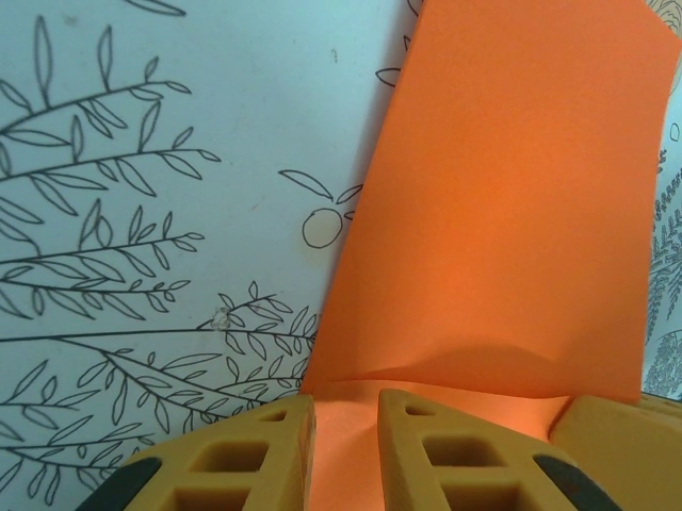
Q1. In the tool frame, what's the up-or-down component of the offset to the orange paper seen at (493, 265) from the tool axis (inches)? Use a full sentence.
A1. In the end effector frame, the vertical misalignment between the approach axis and the orange paper seen at (493, 265) is 1.0in up.

Q2. distance left right from fingers to the orange paper seen at (493, 265) (inches)? Use a full sentence.
A2. The horizontal offset in the image from the tool tip to the orange paper seen at (493, 265) is 1.5in right.

Q3. depth from camera for the orange paper seen at (493, 265)
In inches, please. Use a full sentence.
A3. The distance from the camera to the orange paper seen at (493, 265) is 4.1in.

